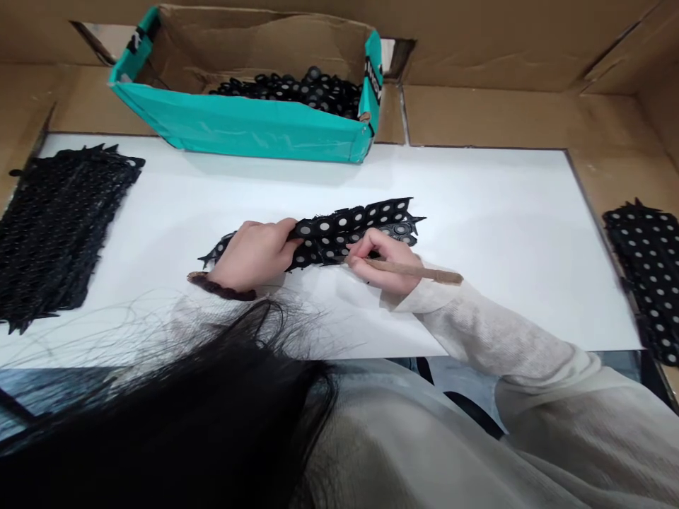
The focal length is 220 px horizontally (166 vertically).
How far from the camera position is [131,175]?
335 mm

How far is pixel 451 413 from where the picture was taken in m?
0.241

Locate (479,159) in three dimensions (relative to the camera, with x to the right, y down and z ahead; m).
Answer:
(0.232, -0.208, 0.366)

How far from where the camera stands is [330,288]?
0.284 metres

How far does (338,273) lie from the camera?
29.2 cm

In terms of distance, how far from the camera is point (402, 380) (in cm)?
36.0

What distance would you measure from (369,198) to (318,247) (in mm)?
133

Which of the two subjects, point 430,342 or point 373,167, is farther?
point 373,167

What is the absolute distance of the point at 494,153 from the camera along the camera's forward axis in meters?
0.370

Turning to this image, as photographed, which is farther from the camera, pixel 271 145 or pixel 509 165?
pixel 509 165

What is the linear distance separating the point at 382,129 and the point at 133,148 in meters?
0.390

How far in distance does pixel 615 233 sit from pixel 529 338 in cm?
27.5

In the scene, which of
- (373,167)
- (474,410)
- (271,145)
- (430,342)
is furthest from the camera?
(474,410)

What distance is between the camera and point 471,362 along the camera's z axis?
0.816ft

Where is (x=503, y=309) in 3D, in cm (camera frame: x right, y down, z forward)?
(18.2, 8.2, 23.8)

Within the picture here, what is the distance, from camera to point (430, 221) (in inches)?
12.62

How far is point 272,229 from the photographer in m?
0.226

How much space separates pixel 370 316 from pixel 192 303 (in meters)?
0.188

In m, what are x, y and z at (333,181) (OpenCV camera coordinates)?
(-0.008, -0.144, 0.339)

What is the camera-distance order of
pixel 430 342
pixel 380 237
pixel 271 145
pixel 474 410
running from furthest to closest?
pixel 474 410 > pixel 271 145 > pixel 430 342 > pixel 380 237

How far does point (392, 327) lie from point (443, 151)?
0.375m

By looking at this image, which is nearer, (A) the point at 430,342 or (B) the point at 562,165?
(A) the point at 430,342

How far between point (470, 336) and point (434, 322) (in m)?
0.039
